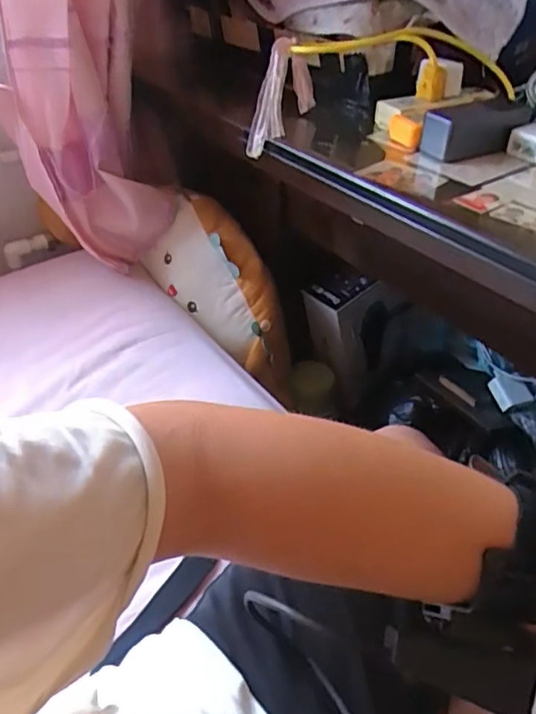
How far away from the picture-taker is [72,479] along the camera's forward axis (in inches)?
8.55

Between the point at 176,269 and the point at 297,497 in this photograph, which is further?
the point at 176,269

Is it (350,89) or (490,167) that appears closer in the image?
(490,167)

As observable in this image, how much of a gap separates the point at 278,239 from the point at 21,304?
543mm

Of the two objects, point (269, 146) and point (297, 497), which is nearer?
point (297, 497)

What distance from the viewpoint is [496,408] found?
1.022 meters

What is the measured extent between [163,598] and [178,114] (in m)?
0.928

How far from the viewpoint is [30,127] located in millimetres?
917

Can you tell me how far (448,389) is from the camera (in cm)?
102.4

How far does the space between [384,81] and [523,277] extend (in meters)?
0.442

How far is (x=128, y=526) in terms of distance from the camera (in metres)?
0.229

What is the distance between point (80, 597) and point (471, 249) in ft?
1.591

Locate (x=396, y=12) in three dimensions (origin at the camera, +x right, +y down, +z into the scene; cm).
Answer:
(18.1, -48.4, 80.9)

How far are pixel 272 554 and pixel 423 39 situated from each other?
72.6 cm

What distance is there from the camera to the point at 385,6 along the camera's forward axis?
0.796 metres

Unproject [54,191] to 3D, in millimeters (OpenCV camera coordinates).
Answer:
(-348, -269, 934)

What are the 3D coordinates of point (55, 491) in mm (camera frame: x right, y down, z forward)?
(-77, 49, 211)

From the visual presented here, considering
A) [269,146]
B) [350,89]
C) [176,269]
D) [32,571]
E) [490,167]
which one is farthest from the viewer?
[176,269]

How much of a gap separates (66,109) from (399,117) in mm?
546

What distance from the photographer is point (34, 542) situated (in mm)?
202

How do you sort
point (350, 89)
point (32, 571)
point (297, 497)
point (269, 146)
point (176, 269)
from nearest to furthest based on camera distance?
1. point (32, 571)
2. point (297, 497)
3. point (269, 146)
4. point (350, 89)
5. point (176, 269)

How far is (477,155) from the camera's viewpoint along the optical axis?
69.8 cm

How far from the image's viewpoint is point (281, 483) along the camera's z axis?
26.0 cm
